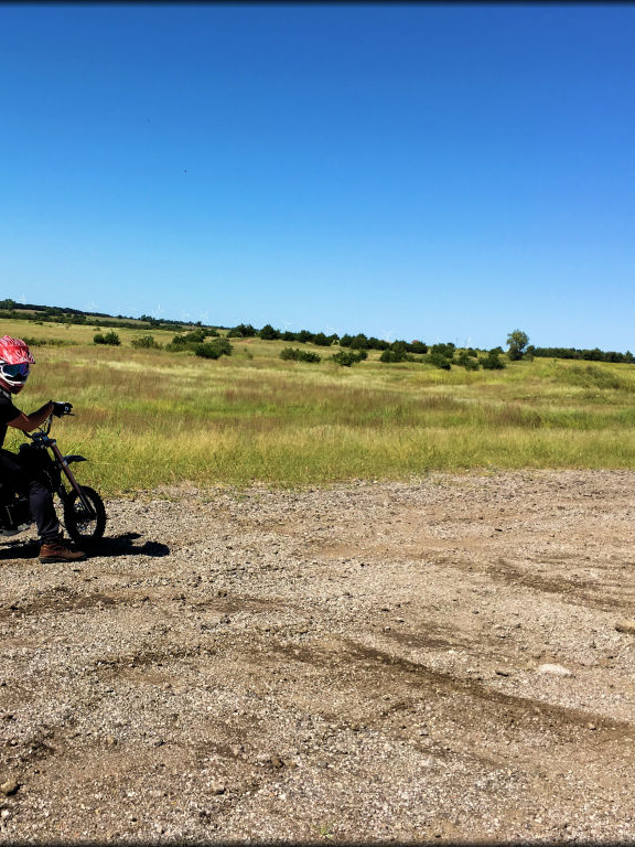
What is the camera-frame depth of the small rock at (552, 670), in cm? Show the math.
Edges: (537, 667), (571, 673)
Physical span parallel to the image plane ≈ 21.5 cm
Span in pixels = √((571 − 537)² + (673 − 667)²) = 35 px
Focal length ≈ 710 px
Depth = focal length × physical span ÷ span in pixels = 710 × 21.5 ÷ 35 = 436.1 cm
